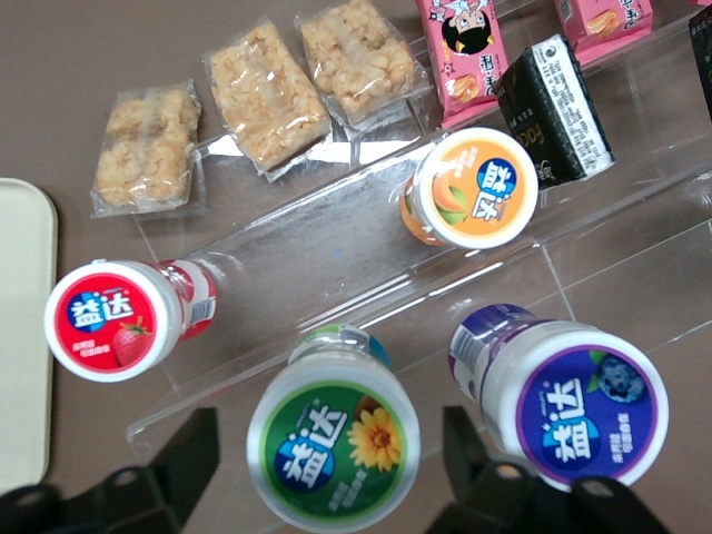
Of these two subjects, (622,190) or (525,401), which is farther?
(622,190)

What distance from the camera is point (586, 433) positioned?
133mm

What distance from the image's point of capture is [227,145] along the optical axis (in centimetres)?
35.3

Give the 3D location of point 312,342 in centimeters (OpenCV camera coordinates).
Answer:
(-2.2, 3.4, 19.5)

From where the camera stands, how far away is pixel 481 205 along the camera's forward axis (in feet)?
0.630

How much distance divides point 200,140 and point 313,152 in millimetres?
94

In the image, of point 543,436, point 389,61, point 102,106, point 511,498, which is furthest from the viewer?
point 102,106

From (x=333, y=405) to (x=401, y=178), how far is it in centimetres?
25.7

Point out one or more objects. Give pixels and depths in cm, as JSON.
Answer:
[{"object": "red-lidded bottle", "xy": [112, 320], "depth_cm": 18.9}, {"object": "blue-lidded bottle", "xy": [575, 404], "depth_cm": 13.2}, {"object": "green gum", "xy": [333, 439], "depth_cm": 13.2}, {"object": "orange-lidded bottle", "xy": [472, 187], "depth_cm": 19.1}]

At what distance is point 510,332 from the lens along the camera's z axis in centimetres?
16.2

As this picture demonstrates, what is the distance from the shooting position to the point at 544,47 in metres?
0.217

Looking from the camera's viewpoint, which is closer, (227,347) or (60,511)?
(60,511)

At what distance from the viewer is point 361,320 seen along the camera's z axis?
1.171 feet

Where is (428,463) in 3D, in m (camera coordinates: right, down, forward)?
(0.058, 0.169, 0.367)

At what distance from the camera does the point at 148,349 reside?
191 mm

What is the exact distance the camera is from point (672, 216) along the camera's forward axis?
36.4cm

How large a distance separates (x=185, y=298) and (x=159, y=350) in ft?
0.121

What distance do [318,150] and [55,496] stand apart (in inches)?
11.81
